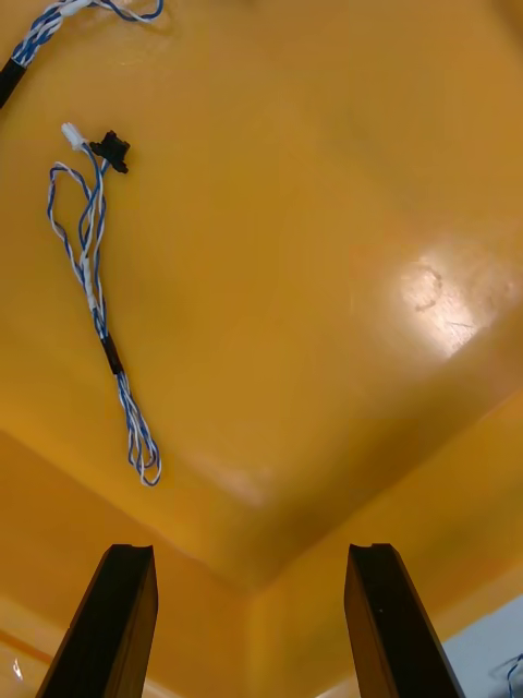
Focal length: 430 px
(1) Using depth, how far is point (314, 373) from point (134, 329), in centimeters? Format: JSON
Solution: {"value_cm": 8.4}
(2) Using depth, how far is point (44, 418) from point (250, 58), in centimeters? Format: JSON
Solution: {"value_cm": 17.7}
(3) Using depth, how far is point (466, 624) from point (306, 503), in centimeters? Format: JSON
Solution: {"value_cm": 8.7}
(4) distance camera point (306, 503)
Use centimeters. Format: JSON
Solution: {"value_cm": 22.9}
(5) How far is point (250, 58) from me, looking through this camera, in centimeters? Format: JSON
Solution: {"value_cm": 15.3}
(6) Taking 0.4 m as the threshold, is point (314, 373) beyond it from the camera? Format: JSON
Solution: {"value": false}
